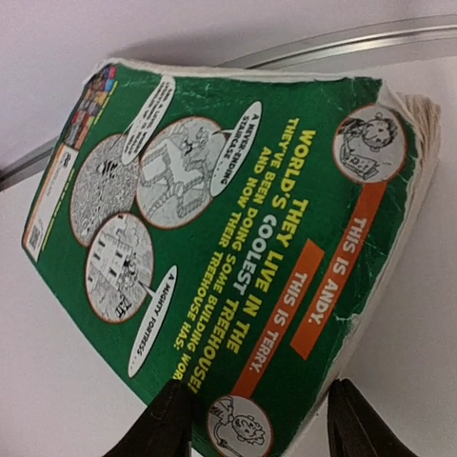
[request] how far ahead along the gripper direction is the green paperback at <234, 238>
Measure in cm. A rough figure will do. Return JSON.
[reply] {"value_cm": 2}
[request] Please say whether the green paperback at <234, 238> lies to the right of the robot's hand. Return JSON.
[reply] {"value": false}
